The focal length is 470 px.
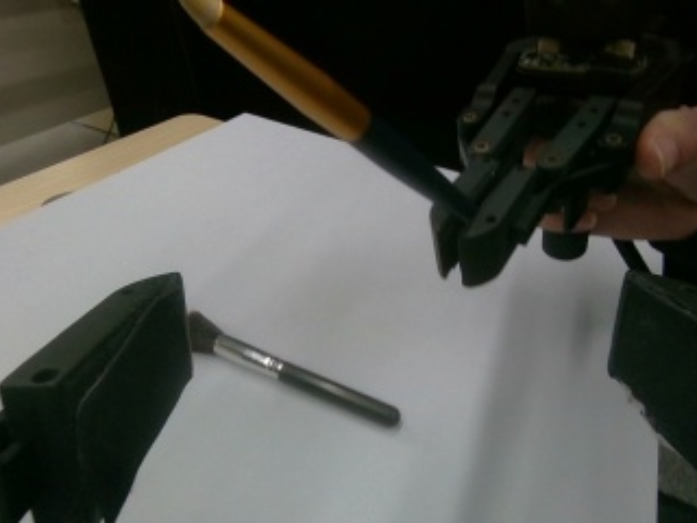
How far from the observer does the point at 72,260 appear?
36.2 cm

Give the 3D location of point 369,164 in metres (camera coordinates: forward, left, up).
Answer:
(0.525, -0.023, 0.108)

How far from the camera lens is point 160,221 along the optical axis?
412 mm

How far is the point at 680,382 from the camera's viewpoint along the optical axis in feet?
0.245

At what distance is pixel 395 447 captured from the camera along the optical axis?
25.5 centimetres

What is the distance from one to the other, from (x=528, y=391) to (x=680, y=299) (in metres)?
0.232

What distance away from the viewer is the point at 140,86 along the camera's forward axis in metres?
1.354

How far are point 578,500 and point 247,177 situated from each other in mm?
391

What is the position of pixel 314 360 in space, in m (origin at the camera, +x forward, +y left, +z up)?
(0.299, 0.021, -0.063)

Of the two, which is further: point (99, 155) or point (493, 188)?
point (99, 155)

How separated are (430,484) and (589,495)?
8.2cm

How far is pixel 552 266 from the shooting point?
1.286ft

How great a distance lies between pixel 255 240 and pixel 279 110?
3.366 feet

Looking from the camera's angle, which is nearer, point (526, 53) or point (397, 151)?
point (397, 151)

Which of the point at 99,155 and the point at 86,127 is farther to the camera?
the point at 86,127

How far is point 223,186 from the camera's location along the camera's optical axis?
1.535 ft

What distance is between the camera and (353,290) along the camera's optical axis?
355 mm
